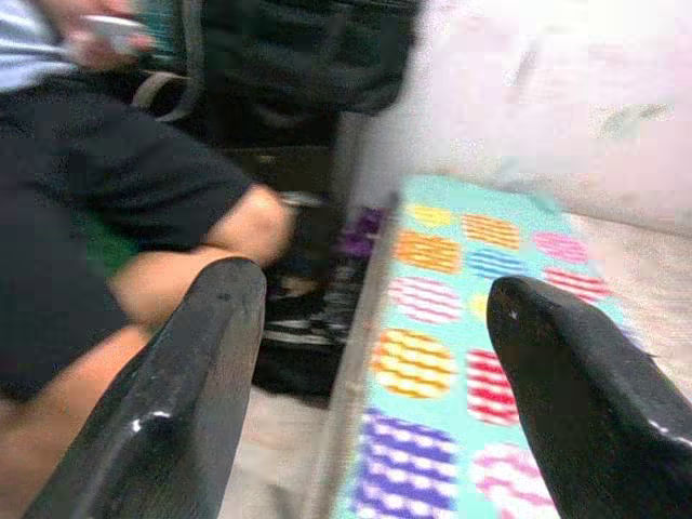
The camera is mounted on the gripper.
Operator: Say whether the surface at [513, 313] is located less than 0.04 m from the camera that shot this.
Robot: no
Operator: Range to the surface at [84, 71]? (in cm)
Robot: 67.8 cm
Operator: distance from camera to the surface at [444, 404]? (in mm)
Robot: 574 mm
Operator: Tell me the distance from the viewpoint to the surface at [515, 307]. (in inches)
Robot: 3.5 in
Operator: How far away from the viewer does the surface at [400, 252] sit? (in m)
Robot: 0.888 m
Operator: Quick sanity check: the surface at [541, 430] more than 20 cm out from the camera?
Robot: no
